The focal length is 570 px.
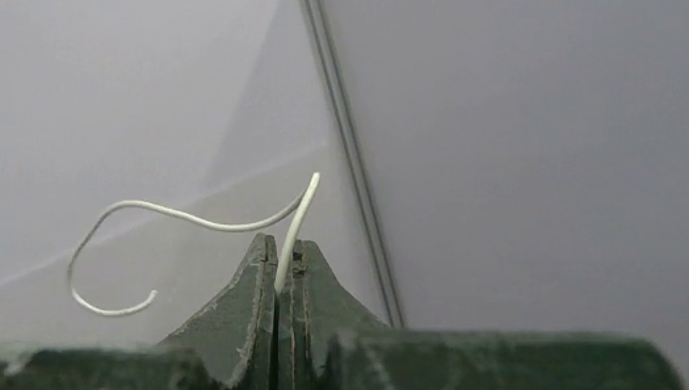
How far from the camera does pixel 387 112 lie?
1.054m

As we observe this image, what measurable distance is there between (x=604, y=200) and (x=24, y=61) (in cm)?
82.4

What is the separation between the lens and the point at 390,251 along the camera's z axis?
1.163m

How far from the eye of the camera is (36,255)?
67.8cm

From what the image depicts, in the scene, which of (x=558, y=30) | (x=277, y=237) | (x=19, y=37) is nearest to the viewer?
(x=19, y=37)

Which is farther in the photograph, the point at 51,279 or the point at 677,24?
the point at 677,24

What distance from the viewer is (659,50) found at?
76.1 cm

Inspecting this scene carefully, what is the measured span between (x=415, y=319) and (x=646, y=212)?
50.4cm

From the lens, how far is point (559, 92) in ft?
2.800

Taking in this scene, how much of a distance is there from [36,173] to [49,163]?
2.2cm

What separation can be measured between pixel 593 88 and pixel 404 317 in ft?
1.960

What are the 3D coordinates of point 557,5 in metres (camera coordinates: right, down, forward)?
(0.299, -0.268, 0.818)

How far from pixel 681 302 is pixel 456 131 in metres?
0.413

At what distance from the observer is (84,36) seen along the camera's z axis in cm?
72.9

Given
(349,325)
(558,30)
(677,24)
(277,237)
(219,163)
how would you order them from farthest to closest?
(277,237) > (219,163) > (558,30) > (677,24) > (349,325)

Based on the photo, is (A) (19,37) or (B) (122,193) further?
(B) (122,193)

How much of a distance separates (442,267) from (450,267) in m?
0.017

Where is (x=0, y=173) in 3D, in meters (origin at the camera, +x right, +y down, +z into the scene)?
(-0.414, -0.025, 0.648)

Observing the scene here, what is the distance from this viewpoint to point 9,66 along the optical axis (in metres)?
0.656

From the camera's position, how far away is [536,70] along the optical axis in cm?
86.4

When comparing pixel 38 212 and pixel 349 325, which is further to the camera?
pixel 38 212

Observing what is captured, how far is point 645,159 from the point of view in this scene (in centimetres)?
81.5

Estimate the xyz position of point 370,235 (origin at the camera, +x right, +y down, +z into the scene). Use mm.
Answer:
(50, 82, 1160)
